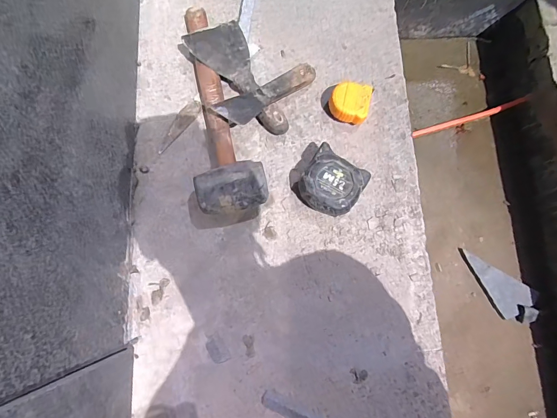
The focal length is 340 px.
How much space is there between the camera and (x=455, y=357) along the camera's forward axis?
115.3 centimetres

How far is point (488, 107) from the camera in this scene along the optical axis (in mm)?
1349

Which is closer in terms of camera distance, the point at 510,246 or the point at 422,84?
the point at 510,246

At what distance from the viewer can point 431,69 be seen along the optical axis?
1.382 metres

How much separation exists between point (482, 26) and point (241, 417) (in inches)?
63.35

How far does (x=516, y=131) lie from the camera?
1232 millimetres

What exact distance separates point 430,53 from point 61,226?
4.896ft

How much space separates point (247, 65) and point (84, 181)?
29.5 cm

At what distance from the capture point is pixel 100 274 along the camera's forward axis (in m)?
0.399

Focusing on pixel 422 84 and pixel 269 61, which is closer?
pixel 269 61

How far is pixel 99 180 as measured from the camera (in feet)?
1.336

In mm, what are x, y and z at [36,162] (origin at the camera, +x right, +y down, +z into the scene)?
(-213, -41, 302)

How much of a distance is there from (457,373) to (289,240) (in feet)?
3.287

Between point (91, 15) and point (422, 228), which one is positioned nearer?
point (91, 15)

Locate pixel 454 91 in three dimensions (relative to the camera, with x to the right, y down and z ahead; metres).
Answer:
(0.703, -0.467, 1.367)

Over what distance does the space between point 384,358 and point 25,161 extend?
463mm

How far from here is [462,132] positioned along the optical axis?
1333mm

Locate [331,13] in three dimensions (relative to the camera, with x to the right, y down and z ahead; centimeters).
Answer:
(8.9, -32.7, 57.2)

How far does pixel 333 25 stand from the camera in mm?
566

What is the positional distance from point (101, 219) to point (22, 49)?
0.189 metres

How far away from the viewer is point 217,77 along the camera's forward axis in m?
0.513

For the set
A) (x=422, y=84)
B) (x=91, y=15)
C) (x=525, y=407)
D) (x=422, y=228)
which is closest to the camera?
(x=91, y=15)

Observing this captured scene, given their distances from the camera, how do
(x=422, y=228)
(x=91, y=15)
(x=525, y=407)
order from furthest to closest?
(x=525, y=407) > (x=422, y=228) > (x=91, y=15)
